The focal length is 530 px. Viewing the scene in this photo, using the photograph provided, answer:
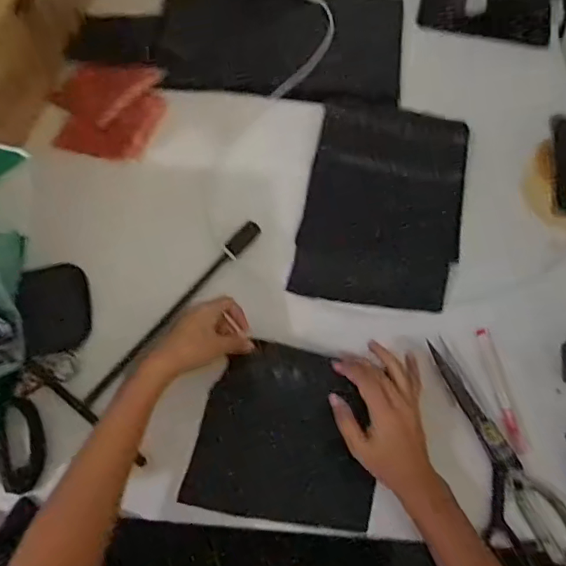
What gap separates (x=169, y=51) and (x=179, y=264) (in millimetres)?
352

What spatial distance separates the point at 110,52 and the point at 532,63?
637 mm

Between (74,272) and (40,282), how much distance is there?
0.04 metres

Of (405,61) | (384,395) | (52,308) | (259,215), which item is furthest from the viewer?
(405,61)

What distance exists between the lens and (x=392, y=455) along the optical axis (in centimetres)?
50.8

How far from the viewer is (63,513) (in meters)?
0.41

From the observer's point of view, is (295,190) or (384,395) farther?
(295,190)

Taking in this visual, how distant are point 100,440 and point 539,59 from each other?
79.1cm

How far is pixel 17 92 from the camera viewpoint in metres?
0.70

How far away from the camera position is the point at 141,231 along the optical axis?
2.348 feet

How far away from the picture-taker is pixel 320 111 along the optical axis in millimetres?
757

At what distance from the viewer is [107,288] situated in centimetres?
71.0

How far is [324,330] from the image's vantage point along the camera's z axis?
617mm

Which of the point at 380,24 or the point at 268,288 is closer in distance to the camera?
the point at 268,288

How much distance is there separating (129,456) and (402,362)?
0.942ft

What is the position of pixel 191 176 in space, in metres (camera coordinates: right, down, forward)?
(-0.122, -0.142, 0.708)

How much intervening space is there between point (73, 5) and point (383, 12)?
47.8 centimetres

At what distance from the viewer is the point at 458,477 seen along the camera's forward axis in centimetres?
54.4

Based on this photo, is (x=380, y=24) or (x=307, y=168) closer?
(x=307, y=168)

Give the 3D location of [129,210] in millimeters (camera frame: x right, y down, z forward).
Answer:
(-204, -97, 711)

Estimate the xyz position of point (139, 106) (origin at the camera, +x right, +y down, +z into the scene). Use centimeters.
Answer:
(-20.2, -24.7, 74.8)

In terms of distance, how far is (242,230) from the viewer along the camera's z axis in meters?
0.66

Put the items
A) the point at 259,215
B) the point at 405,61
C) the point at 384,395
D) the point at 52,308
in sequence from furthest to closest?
the point at 405,61 → the point at 259,215 → the point at 52,308 → the point at 384,395
